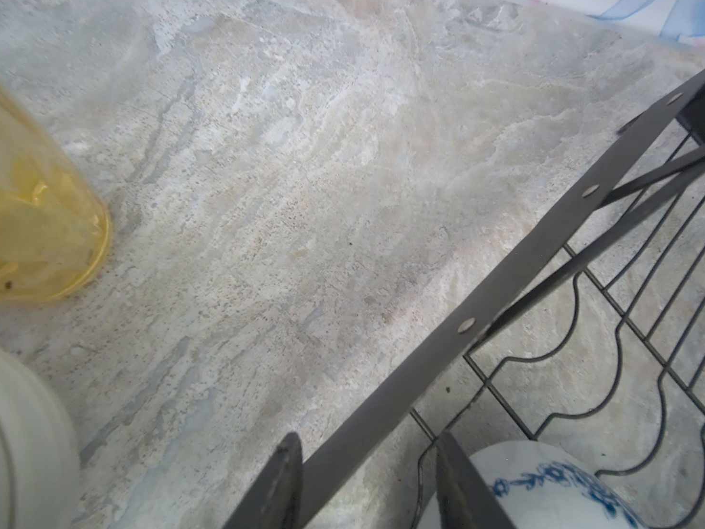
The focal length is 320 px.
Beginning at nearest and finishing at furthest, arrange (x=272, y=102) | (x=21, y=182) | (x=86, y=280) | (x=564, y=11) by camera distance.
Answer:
1. (x=21, y=182)
2. (x=86, y=280)
3. (x=272, y=102)
4. (x=564, y=11)

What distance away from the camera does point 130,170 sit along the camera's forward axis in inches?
7.11

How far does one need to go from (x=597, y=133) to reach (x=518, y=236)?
11.4cm

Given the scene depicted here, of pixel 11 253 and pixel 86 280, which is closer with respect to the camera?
pixel 11 253

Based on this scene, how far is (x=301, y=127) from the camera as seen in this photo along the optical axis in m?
0.201

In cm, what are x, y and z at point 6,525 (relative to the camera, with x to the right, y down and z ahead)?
(-8.9, 6.3, 8.8)

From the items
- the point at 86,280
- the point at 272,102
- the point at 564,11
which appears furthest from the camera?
the point at 564,11

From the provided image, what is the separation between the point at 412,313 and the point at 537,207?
4.57 inches

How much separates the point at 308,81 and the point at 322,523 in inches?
9.20

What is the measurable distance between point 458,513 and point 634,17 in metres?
0.411

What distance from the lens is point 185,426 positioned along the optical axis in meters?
0.157

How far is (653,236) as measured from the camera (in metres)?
0.220

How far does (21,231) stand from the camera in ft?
0.368

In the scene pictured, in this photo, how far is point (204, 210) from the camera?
0.181 m

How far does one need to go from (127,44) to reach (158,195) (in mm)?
92

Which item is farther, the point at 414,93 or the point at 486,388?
the point at 414,93

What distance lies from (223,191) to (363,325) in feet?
0.345

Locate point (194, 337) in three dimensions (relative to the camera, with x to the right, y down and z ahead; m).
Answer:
(-0.079, 0.034, 0.166)

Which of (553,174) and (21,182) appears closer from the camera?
(21,182)

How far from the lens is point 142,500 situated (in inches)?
5.85

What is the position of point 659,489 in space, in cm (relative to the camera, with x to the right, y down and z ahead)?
(18.5, 12.6, 18.1)

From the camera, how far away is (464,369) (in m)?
0.181

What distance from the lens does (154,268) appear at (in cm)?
17.1
